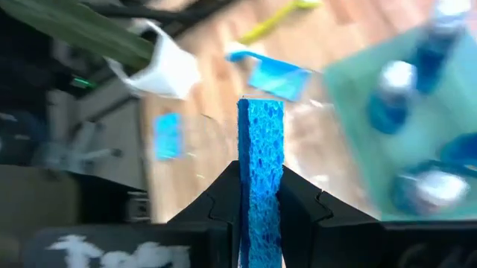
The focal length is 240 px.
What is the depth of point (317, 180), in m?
0.419
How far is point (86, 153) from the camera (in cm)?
204.7
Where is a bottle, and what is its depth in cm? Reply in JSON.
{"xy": [388, 105], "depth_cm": 29.4}
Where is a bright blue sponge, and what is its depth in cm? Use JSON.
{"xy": [261, 112], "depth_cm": 8.2}
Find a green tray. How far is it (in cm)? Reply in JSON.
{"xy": [441, 119], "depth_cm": 35.9}
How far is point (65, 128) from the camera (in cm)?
236.7
